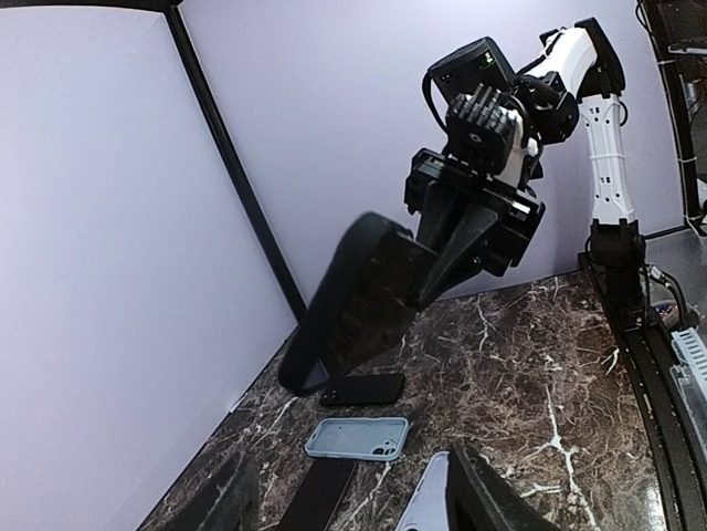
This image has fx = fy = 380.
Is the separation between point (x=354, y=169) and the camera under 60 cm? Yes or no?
No

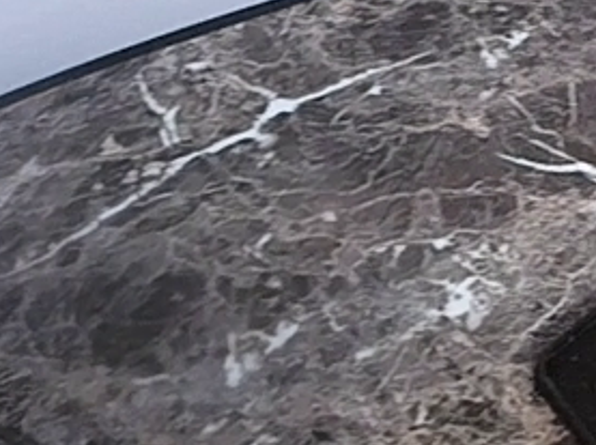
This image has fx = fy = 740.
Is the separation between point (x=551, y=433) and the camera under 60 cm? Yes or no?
Yes

